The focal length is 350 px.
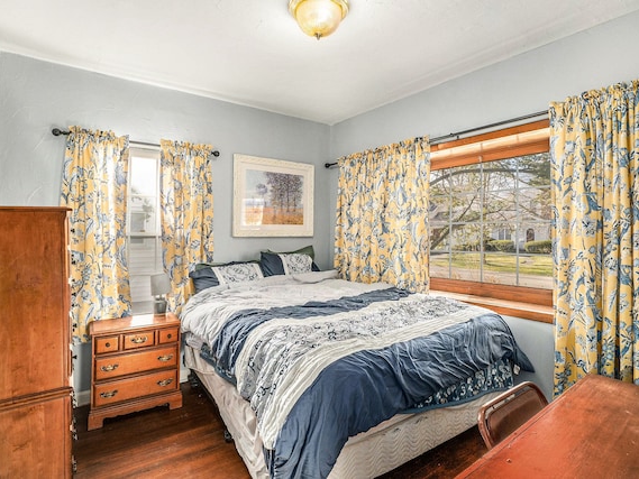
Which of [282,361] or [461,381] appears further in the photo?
[461,381]

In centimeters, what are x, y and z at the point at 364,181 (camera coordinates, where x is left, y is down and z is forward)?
(-46, -60, 357)

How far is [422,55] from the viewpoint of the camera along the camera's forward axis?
2.57m

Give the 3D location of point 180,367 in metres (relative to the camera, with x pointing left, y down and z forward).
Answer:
(1.18, 1.08, 2.96)

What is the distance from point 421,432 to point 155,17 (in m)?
2.86

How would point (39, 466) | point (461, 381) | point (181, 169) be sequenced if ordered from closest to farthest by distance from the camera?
point (39, 466)
point (461, 381)
point (181, 169)

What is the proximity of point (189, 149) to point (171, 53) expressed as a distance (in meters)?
0.82

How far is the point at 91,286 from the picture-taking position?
268cm

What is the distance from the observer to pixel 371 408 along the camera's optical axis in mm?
1476

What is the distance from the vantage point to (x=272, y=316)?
84.9 inches

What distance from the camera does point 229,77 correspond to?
296 cm

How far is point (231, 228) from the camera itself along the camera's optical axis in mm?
3479

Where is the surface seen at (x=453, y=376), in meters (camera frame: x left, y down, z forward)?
(-0.71, 0.72, 1.84)

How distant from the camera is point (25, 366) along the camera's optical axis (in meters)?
1.30

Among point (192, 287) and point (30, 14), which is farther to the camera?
point (192, 287)

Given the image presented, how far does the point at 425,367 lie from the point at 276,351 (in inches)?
29.3

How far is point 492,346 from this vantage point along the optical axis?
215 centimetres

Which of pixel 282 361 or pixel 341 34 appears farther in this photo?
pixel 341 34

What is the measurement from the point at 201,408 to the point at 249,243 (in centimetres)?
157

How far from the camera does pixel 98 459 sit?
205 centimetres

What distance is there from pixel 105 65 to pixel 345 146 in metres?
2.37

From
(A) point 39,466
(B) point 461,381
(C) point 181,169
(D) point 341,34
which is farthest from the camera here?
(C) point 181,169

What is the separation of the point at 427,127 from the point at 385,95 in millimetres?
551
